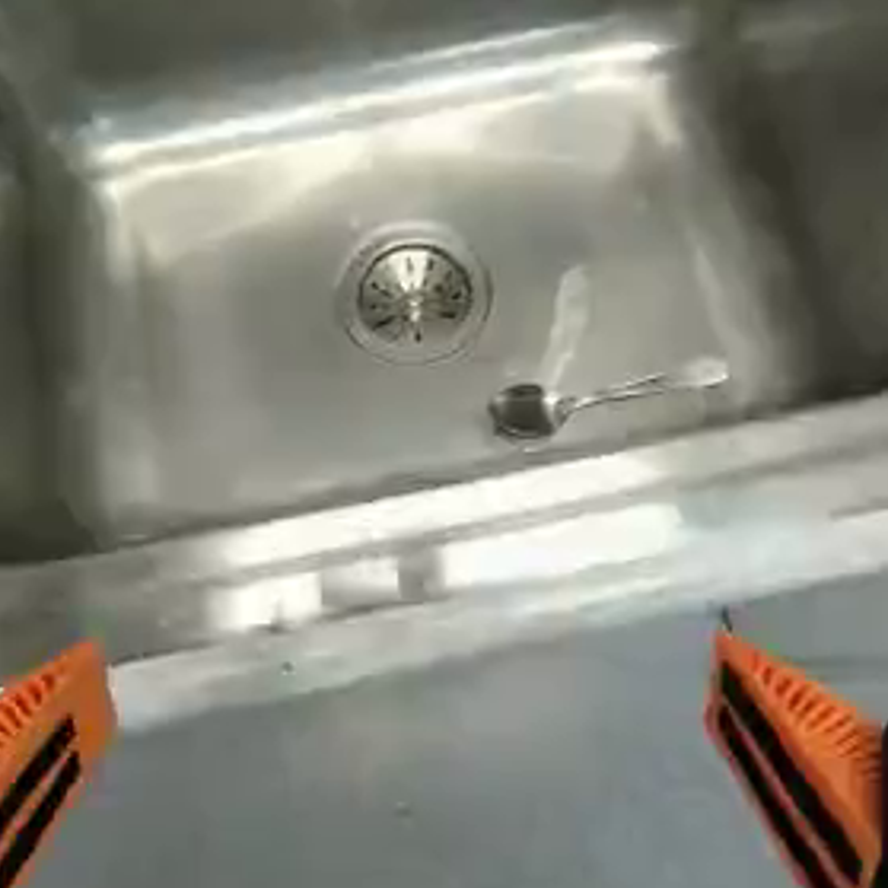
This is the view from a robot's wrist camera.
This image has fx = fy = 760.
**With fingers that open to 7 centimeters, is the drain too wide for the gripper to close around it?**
Yep

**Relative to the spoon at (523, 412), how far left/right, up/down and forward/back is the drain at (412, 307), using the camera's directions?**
Left 7.7 centimeters; up 7.9 centimeters; forward 2.5 centimeters

